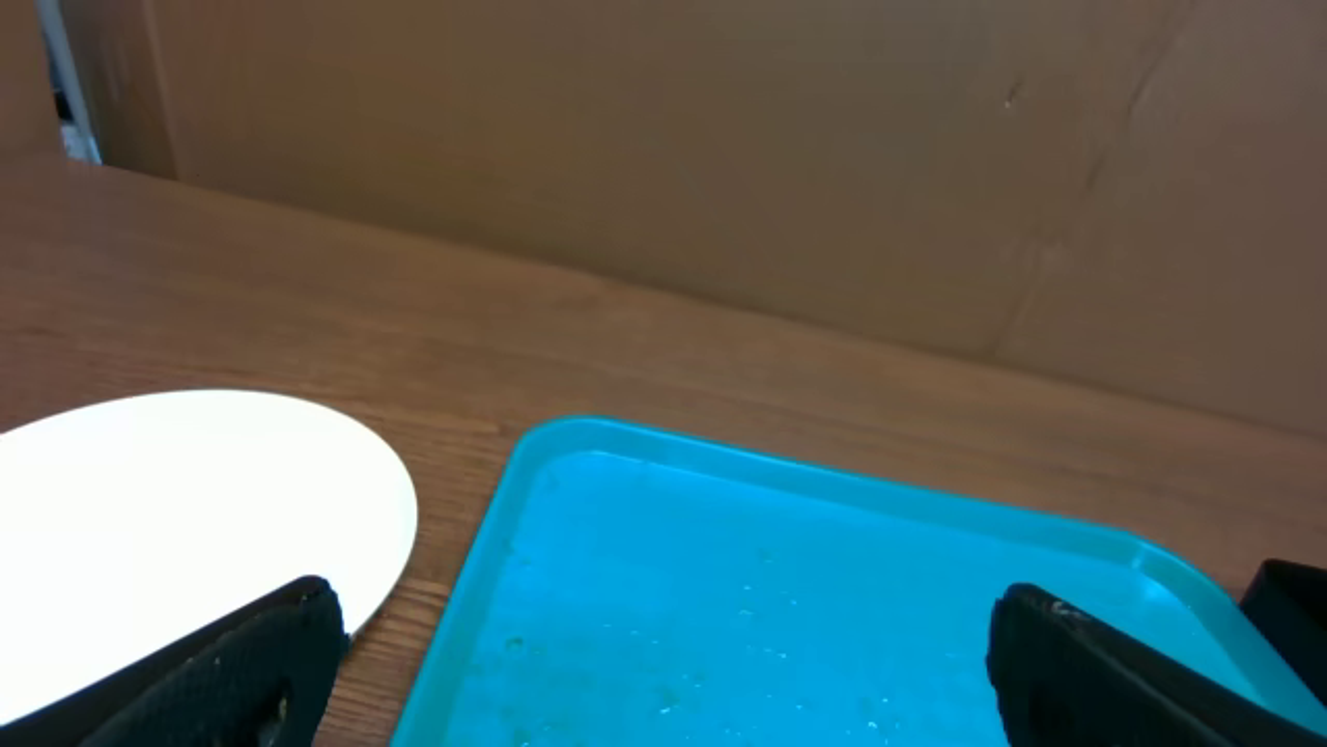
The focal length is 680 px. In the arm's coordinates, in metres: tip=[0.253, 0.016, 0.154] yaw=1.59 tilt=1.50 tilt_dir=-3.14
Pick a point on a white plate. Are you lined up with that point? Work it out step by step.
White plate: pixel (187, 496)
Where the gripper would land if lowered vertically: below the picture
Error right in the picture: about -0.179 m
Error up in the picture: about 0.163 m
Picture right, in the arm's axes = (cos(yaw), sin(yaw)) = (cos(1.59), sin(1.59)) = (-0.019, 1.000)
Picture up, in the arm's axes = (-sin(yaw), cos(yaw)) = (-1.000, -0.019)
Move = error right * picture right + error up * picture up = -0.179 * (-0.019, 1.000) + 0.163 * (-1.000, -0.019) = (-0.160, -0.182) m
Target = tip + move = (0.253, 0.016) + (-0.160, -0.182) = (0.093, -0.166) m
Length of the move = sqrt((-0.160)^2 + (-0.182)^2) = 0.242 m
Lined up (within 0.02 m)? 0.242 >= 0.02, so no
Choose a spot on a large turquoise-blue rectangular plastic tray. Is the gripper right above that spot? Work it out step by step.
Large turquoise-blue rectangular plastic tray: pixel (720, 594)
Where the gripper would land if lowered vertically: below the picture
Error right in the picture: about 0.066 m
Error up in the picture: about 0.158 m
Picture right, in the arm's axes = (cos(yaw), sin(yaw)) = (cos(1.59), sin(1.59)) = (-0.019, 1.000)
Picture up, in the arm's axes = (-sin(yaw), cos(yaw)) = (-1.000, -0.019)
Move = error right * picture right + error up * picture up = 0.066 * (-0.019, 1.000) + 0.158 * (-1.000, -0.019) = (-0.159, 0.063) m
Target = tip + move = (0.253, 0.016) + (-0.159, 0.063) = (0.094, 0.079) m
Length of the move = sqrt((-0.159)^2 + 0.063^2) = 0.171 m
Lined up (within 0.02 m)? 0.171 >= 0.02, so no
